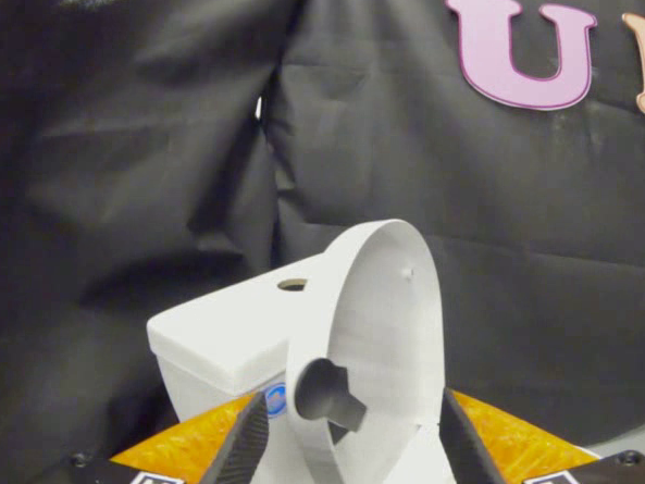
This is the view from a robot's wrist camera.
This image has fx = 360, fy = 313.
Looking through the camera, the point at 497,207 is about 62.9cm away.
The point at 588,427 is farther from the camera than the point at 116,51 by 27.5cm.
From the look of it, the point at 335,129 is 69.1cm from the camera.
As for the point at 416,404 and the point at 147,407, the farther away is the point at 416,404.
